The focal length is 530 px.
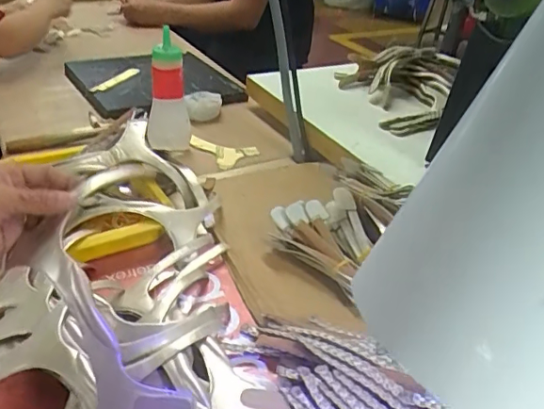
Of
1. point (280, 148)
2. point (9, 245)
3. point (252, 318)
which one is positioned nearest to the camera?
point (9, 245)

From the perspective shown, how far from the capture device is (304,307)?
24.16 inches

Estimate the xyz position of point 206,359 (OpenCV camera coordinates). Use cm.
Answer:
(-6.2, 14.6, 50.2)

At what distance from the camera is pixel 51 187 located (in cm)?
44.2

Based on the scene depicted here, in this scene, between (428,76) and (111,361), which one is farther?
(428,76)

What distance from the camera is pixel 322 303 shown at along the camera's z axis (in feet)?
2.00

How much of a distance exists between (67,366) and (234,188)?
1.221 ft

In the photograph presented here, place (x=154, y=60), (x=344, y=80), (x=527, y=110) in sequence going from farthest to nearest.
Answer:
1. (x=344, y=80)
2. (x=154, y=60)
3. (x=527, y=110)

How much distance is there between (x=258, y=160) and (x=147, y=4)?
78.5 centimetres

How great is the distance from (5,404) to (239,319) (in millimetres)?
235

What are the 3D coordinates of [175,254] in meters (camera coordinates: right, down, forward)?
(-0.115, 0.060, 0.633)

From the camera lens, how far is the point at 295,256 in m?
0.66

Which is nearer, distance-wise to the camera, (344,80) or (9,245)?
(9,245)

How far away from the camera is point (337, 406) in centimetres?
45.9

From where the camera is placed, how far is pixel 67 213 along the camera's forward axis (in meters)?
0.44

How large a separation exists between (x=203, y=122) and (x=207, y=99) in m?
0.06

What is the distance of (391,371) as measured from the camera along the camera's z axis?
0.49 m

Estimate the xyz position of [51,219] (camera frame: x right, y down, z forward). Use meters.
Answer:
(-0.181, 0.012, 0.437)

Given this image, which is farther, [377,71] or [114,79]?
[114,79]

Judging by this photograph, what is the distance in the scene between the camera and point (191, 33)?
1.32m

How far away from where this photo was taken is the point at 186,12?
1368mm

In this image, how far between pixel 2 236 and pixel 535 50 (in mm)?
408

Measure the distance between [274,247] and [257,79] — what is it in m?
0.47
